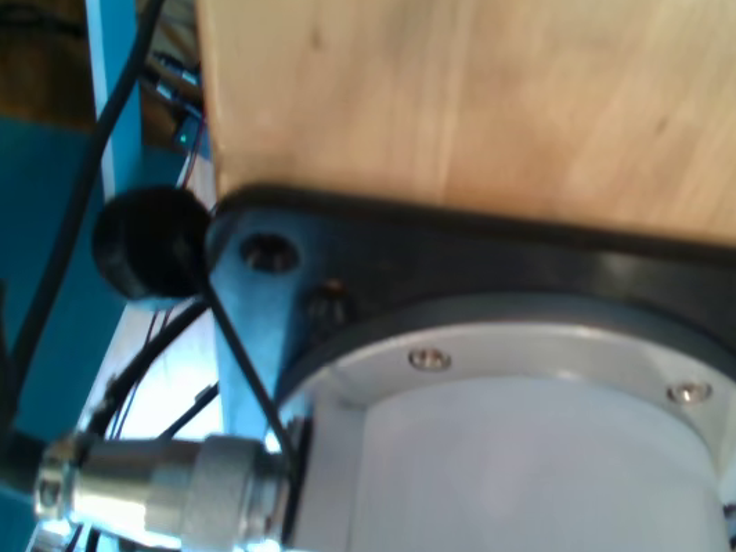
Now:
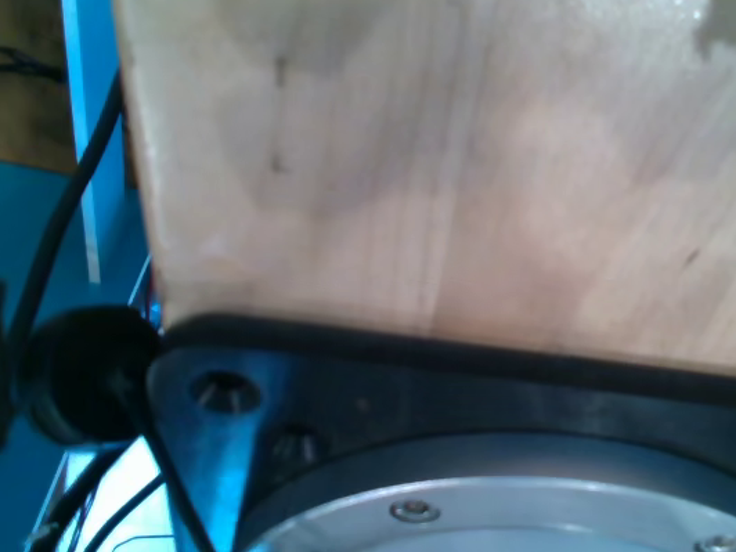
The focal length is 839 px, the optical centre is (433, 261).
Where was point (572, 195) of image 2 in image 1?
[560, 69]
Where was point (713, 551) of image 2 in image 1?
[683, 398]
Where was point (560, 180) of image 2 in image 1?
[551, 55]
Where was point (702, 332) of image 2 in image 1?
[672, 197]
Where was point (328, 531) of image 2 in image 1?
[356, 379]
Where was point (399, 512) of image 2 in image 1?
[416, 361]
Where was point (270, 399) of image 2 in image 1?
[307, 260]
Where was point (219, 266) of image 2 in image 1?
[265, 137]
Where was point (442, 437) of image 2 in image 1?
[452, 291]
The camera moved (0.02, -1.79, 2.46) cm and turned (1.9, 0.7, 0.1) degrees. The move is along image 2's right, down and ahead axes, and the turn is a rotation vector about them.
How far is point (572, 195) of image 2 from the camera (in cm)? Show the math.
Same point in image 1: (560, 69)
Lens distortion: small
Corrected for the turn = (560, 69) rotated by (-1.9, -0.7, -0.1) degrees = (548, 98)
Shift in y = 98 - 195 = -97 px
Pixels from centre = 98 - 261 = -163 px
Depth = (focal length · move down - pixels from centre · move ahead) / shift = (839 · (-1.79) - (-163) · 2.46) / (-97) = (-1501.81 - (-400.98)) / (-97) = -1100.83 / (-97) = 11.3 cm
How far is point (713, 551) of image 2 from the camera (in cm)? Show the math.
Same point in image 1: (683, 398)
Lens distortion: small
Corrected for the turn = (683, 398) rotated by (-1.9, -0.7, -0.1) degrees = (674, 426)
Shift in y = 426 - 551 = -125 px
Pixels from centre = 426 - 261 = 165 px
Depth = (focal length · move down - pixels from centre · move ahead) / shift = (839 · (-1.79) - 165 · 2.46) / (-125) = (-1501.81 - 405.9) / (-125) = -1907.71 / (-125) = 15.3 cm
